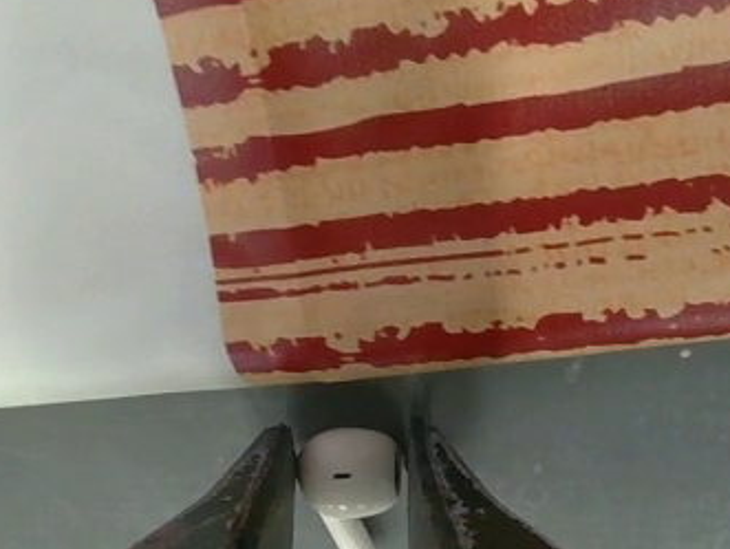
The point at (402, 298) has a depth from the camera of 4.9 inches.
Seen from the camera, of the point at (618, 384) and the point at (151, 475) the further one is the point at (151, 475).
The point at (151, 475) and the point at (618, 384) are 3.5 inches apart.
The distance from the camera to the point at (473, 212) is 4.8 inches.
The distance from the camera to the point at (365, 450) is 5.6 inches.
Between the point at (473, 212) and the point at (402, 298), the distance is 0.6 inches.
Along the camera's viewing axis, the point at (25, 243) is 5.5 inches out.
